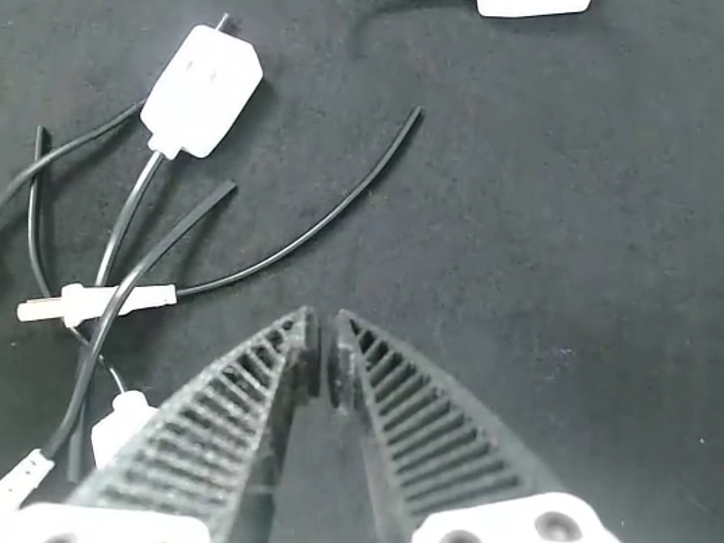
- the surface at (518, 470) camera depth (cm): 8.9
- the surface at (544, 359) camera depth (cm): 22.4
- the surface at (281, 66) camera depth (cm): 26.6
